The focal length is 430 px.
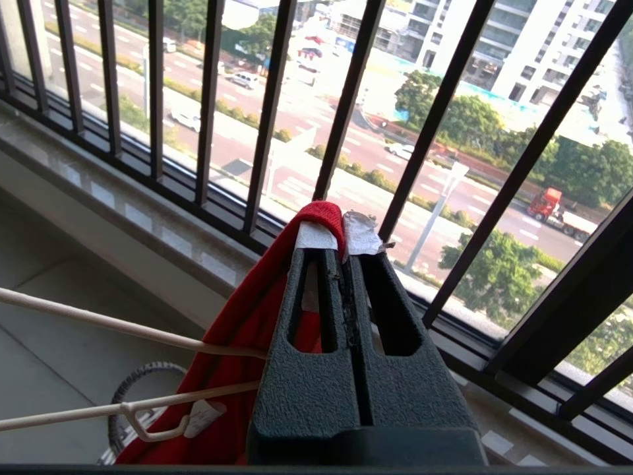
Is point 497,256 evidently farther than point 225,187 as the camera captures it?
No

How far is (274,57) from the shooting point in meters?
0.704

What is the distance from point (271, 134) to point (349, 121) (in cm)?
16.1

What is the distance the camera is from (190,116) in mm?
900

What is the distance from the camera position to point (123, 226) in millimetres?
963

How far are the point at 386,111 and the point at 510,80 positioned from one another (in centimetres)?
18.2

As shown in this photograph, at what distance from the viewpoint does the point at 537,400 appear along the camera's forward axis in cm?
71.1

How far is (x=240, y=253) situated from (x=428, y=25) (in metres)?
0.557

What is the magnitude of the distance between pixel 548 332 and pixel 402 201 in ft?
1.045

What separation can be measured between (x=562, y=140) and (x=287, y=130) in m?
0.441

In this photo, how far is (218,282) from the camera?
858mm

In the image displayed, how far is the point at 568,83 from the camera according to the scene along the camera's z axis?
530 millimetres

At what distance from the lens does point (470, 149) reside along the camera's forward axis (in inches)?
25.18

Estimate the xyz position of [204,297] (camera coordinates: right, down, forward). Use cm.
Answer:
(-25.4, 13.2, 94.7)

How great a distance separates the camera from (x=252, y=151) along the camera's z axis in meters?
0.861

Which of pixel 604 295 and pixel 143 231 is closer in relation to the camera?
pixel 604 295

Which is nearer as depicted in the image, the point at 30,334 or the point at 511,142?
the point at 511,142

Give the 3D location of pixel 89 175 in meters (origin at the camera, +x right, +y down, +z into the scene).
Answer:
(-0.549, -0.150, 1.005)

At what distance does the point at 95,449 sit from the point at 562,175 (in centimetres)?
93.9

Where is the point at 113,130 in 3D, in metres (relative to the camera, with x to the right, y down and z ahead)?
(-0.468, -0.246, 0.959)

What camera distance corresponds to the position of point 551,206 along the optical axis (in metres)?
0.621
